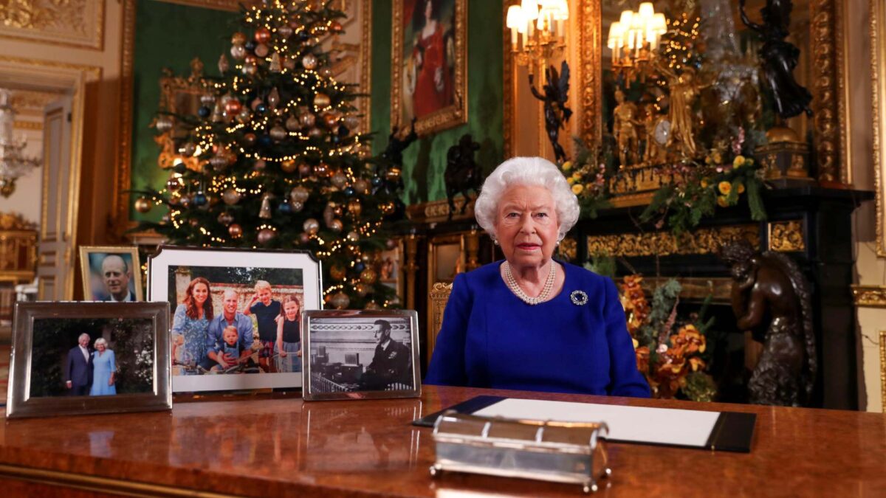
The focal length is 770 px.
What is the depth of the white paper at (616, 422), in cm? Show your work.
Edges: (472, 413), (712, 433)
Actual size ≈ 38.8 cm
Apparent size = √((712 − 472)² + (433 − 413)²) = 241 px
Depth = focal length × actual size / apparent size = 770 × 38.8 / 241 = 124.0 cm
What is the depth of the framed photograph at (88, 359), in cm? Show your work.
Edges: (10, 359), (170, 359)
Actual size ≈ 27.3 cm
Apparent size = 170 − 10 = 160 px
Depth = focal length × actual size / apparent size = 770 × 27.3 / 160 = 131.4 cm
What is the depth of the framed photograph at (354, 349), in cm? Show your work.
Edges: (302, 354), (419, 354)
Actual size ≈ 23.0 cm
Apparent size = 419 − 302 = 117 px
Depth = focal length × actual size / apparent size = 770 × 23.0 / 117 = 151.4 cm
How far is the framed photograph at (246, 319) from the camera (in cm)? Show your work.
Edges: (147, 299), (323, 299)
Actual size ≈ 35.5 cm
Apparent size = 323 − 147 = 176 px
Depth = focal length × actual size / apparent size = 770 × 35.5 / 176 = 155.3 cm
